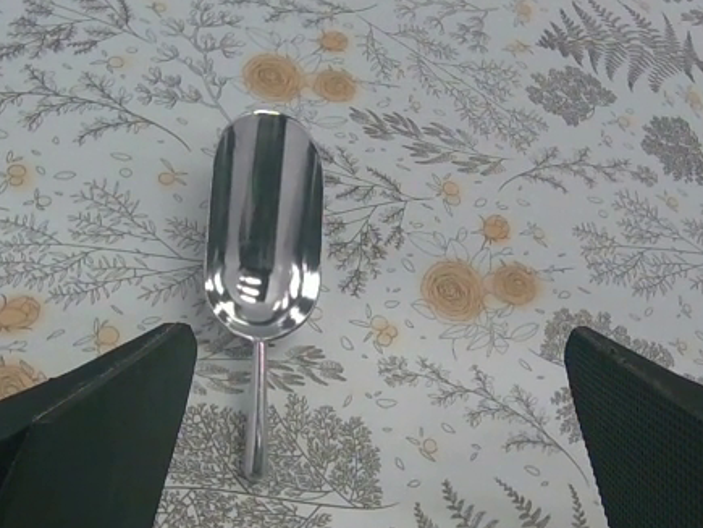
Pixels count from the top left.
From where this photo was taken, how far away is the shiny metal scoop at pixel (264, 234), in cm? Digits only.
30.8
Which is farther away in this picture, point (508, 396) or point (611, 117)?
point (611, 117)
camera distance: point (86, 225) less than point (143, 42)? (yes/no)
Yes
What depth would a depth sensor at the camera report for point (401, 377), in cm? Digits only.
34.6
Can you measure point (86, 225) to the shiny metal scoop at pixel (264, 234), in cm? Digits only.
10.9
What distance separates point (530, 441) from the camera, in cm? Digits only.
34.4
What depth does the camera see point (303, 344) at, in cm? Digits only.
34.3
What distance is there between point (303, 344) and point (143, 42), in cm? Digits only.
22.3
